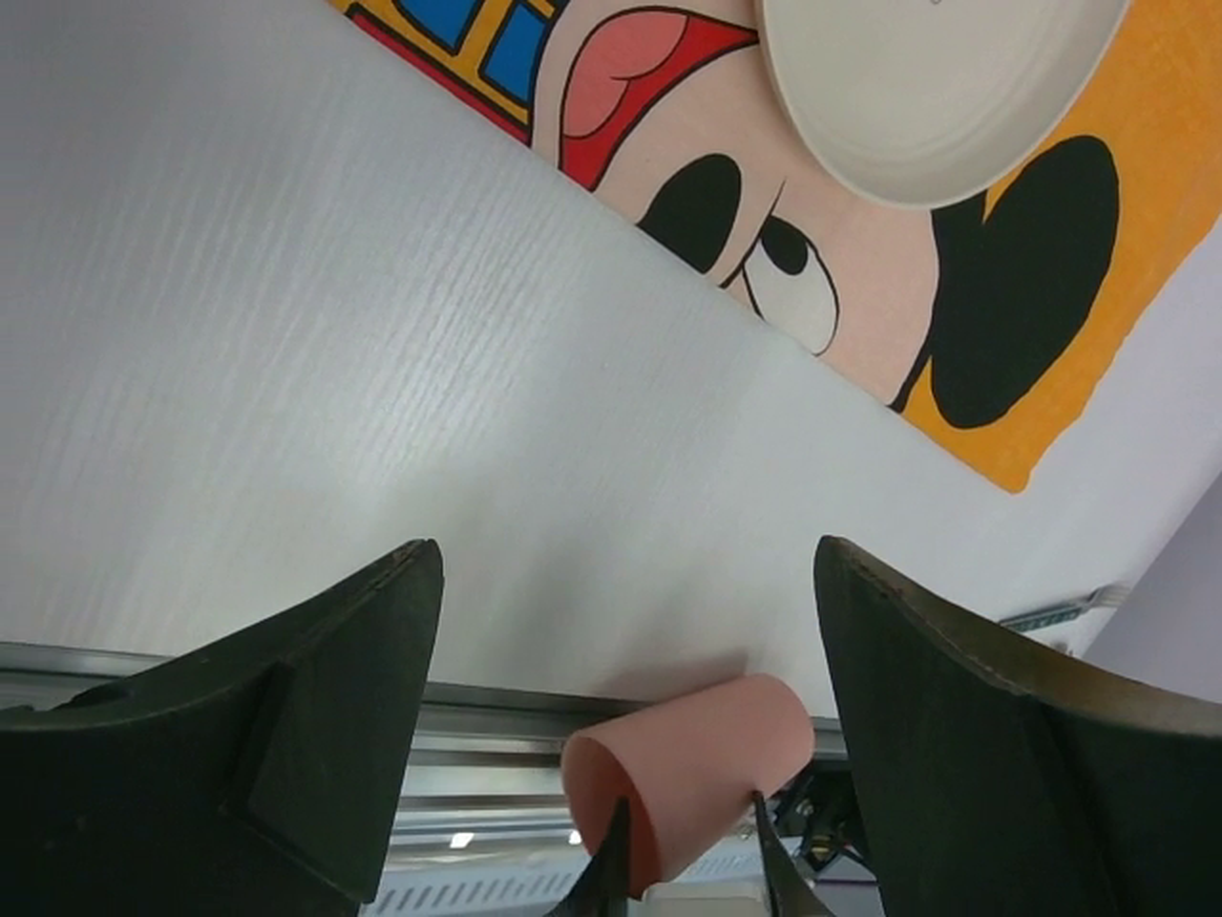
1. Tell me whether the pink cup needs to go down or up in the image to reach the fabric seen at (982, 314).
up
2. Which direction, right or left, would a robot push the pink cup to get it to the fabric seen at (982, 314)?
right
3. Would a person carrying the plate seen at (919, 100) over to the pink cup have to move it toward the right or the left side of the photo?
left
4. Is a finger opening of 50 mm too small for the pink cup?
yes
